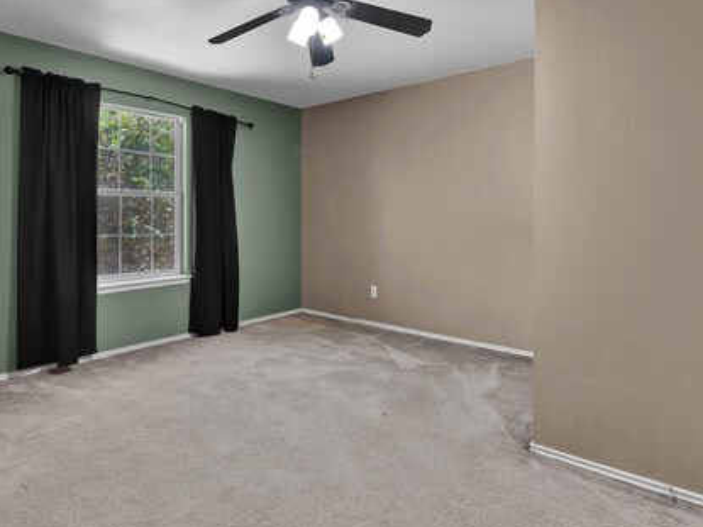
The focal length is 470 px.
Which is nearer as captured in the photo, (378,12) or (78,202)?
(378,12)

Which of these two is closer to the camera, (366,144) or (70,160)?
(70,160)

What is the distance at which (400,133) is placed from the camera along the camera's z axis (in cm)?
473

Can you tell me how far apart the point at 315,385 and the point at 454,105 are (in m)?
2.78

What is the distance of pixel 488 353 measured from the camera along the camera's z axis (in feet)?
13.8

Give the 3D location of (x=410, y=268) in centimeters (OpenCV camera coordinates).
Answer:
(55, 3, 480)

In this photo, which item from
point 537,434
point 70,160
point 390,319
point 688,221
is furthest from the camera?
point 390,319

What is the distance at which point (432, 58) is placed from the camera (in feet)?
12.6

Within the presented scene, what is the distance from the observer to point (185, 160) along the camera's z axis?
4241 mm

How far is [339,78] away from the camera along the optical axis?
4.29 metres

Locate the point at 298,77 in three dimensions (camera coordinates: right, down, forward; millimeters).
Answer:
(-493, -1710, 4182)

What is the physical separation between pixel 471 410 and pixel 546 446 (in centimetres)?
54

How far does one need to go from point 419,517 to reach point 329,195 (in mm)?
3866

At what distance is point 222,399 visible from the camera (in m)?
2.93

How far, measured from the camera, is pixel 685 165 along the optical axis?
2075 millimetres

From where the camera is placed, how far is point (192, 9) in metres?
2.72

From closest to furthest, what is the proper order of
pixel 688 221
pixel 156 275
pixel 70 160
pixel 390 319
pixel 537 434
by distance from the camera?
pixel 688 221 → pixel 537 434 → pixel 70 160 → pixel 156 275 → pixel 390 319

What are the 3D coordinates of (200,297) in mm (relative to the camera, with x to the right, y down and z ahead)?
(-1436, 313, 4310)

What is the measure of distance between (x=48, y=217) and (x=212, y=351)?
1675mm

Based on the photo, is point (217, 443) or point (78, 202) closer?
point (217, 443)

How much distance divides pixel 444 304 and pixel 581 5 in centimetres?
282

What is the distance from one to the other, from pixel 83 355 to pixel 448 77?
3.92 meters

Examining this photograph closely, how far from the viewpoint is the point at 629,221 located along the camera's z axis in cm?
220
